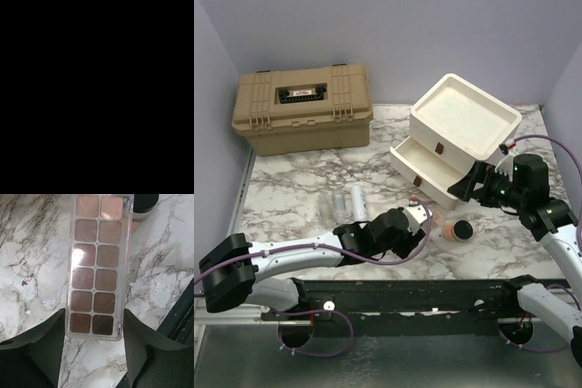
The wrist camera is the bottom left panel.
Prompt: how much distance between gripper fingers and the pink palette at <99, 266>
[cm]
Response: roughly 4.3 cm

